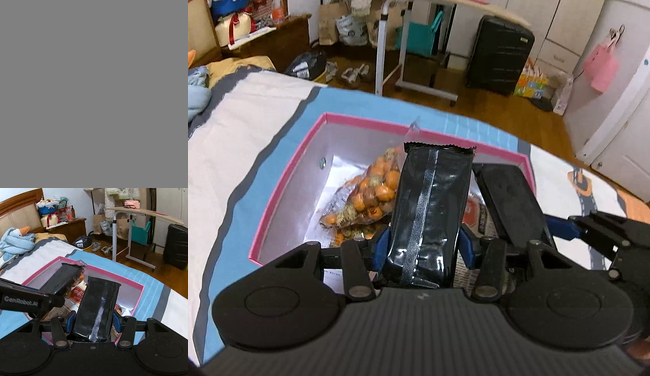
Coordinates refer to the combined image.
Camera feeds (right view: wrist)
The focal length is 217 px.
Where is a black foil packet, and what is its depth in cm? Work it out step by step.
Pixel: (428, 214)
Edge pixels: (394, 210), (461, 221)
Size in the image = √((461 - 394)² + (221 - 210)²) = 68 px
True size ≈ 4.5 cm
Depth = focal length × true size / size in the image = 217 × 4.5 / 68 = 14.4 cm
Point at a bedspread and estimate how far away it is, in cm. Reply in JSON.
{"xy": [350, 101], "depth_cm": 44.9}
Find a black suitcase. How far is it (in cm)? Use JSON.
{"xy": [498, 55], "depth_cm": 116.1}
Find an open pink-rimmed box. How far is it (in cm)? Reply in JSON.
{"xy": [274, 199], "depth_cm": 18.2}
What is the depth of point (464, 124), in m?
0.458
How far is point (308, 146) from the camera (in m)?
0.237
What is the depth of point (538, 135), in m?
1.221
